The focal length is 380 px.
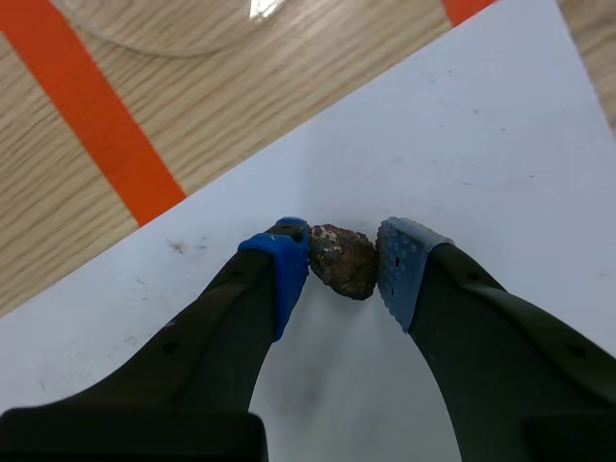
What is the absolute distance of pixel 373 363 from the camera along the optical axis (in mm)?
131

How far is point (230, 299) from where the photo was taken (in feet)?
0.285

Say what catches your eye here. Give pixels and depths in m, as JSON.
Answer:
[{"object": "white sheet", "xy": [481, 144], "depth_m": 0.113}]

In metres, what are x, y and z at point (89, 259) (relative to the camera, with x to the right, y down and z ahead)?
(-0.078, 0.008, 0.132)

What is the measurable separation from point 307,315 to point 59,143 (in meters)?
0.100

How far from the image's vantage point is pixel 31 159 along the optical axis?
12.6cm

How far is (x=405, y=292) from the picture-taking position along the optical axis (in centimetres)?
11.7

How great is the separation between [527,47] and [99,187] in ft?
0.455

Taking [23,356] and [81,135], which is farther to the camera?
[23,356]

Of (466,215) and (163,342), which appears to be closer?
(163,342)

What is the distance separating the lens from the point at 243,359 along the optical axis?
0.095 metres

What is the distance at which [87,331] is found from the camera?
13.8 cm

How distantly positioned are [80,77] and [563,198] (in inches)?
6.09

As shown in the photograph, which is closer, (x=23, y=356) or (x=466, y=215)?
(x=466, y=215)

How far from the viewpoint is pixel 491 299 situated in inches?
3.30

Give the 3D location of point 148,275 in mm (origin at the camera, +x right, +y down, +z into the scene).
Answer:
(-57, 13, 131)

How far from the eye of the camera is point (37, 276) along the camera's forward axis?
0.443 feet

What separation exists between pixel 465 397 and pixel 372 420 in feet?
0.169
